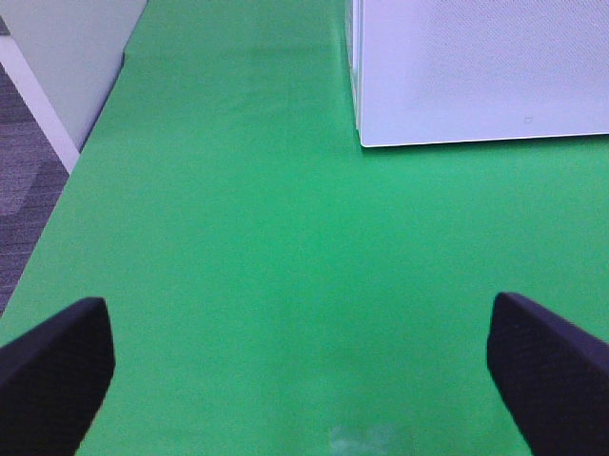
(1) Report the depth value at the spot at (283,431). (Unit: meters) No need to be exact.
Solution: 0.35 meters.
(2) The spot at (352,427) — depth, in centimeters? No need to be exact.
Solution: 35 centimeters.
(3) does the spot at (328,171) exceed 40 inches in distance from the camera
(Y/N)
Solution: N.
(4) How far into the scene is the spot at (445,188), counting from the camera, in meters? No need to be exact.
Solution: 0.51 meters.
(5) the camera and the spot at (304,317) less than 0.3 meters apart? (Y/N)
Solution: N.
